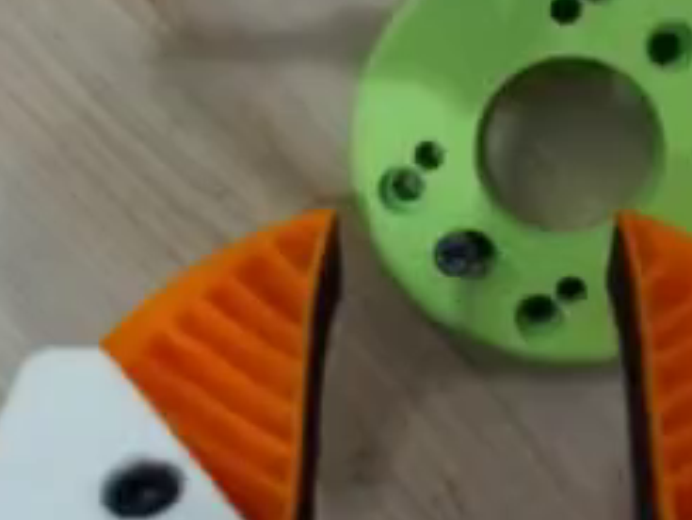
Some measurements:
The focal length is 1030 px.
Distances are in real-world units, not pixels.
Going straight from pixel (481,320) to pixel (9,250) covers 4in.
The distance separating pixel (362,216) and pixel (337,108) is roughly 1in.
Looking through the camera, pixel (642,21) is about 8in away.
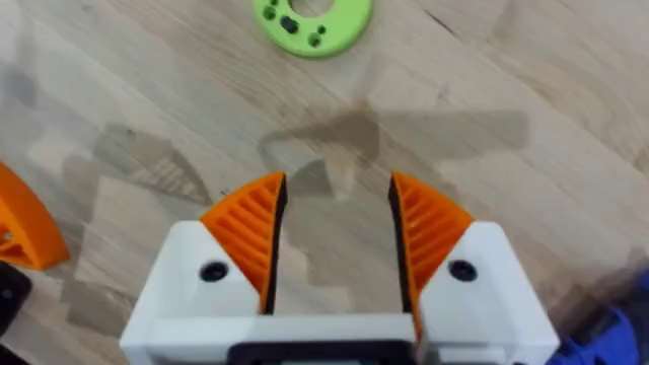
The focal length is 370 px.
Going straight from pixel (76,296) to pixel (106,350) covers 2in.
The distance separating pixel (92,68) and pixel (29,164) is roughly 4in.
Looking through the camera, pixel (289,22) is about 11in away.
